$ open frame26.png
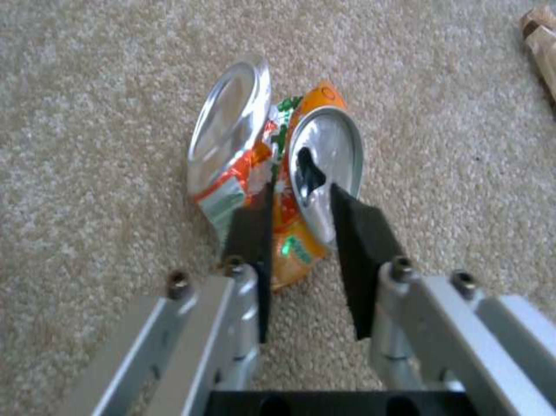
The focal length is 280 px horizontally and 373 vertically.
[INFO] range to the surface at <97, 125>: 6.8 inches
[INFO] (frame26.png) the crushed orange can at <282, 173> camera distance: 4.9 inches
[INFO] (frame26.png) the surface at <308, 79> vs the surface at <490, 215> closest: the surface at <490, 215>
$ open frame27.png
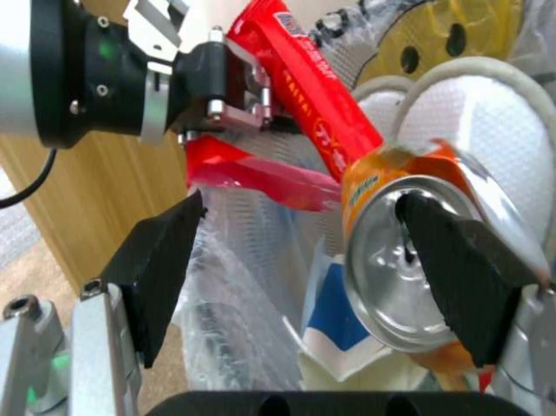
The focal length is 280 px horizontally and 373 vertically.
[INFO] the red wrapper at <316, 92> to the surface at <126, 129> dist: 4.9 inches
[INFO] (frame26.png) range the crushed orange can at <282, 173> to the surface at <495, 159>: 5.6 inches
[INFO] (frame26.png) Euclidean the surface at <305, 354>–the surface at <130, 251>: 4.0 inches
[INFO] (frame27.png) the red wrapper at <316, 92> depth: 7.0 inches
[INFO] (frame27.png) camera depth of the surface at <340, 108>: 6.8 inches
